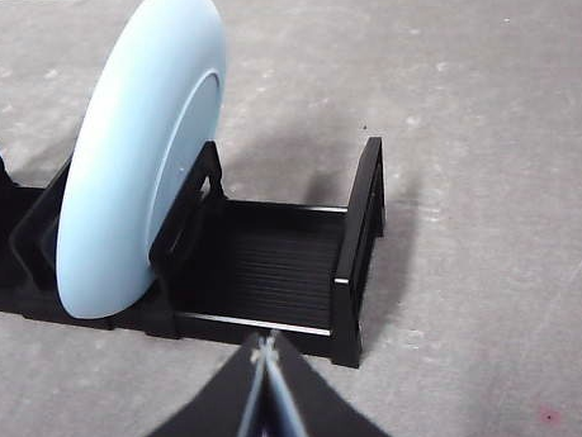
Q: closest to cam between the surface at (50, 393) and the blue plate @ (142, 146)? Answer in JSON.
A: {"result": "blue plate @ (142, 146)"}
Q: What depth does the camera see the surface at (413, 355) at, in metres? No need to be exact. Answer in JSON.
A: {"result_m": 0.33}
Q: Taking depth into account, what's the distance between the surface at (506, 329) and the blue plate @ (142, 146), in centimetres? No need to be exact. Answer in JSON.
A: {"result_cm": 23}
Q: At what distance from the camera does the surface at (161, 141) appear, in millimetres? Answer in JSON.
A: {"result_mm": 262}
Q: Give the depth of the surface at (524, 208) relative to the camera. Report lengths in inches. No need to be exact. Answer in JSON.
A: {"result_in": 16}
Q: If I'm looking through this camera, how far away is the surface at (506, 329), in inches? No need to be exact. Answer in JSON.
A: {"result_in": 13}
